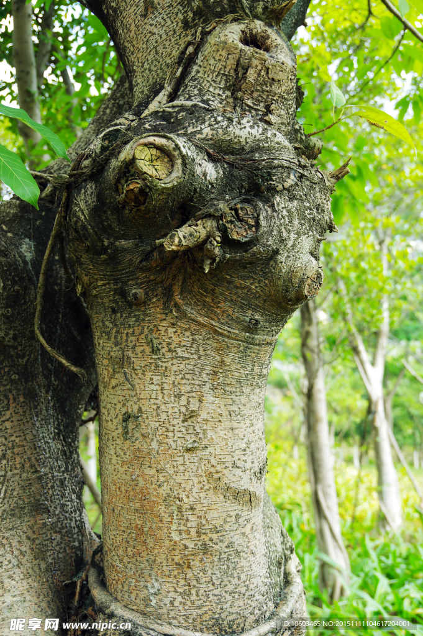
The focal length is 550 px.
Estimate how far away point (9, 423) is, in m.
0.969
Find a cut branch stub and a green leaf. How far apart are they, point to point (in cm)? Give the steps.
Cut branch stub: at (246, 74), depth ≈ 91.8 cm
Green leaf: at (384, 122), depth ≈ 88.7 cm
Difference in the image plane ≈ 24.0 cm
Depth difference = 91.8 - 88.7 = 3.1 cm
Straight-line distance = √(difference in the image plane² + depth difference²) = √(24.0² + 3.1²) = 24.2 cm
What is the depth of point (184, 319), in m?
0.856
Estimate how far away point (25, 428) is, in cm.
97.8
